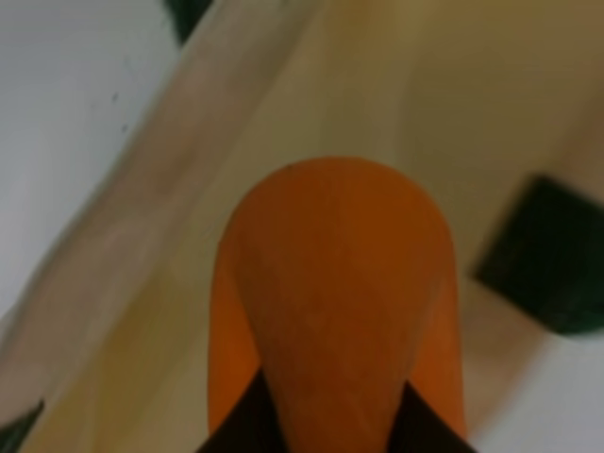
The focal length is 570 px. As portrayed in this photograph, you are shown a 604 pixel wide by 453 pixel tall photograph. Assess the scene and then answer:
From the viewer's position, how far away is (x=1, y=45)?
0.31m

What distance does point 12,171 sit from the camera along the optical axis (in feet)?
1.01

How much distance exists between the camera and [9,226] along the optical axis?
30.8 centimetres

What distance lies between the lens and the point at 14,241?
12.08 inches

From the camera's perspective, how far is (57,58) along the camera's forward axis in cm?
30.0
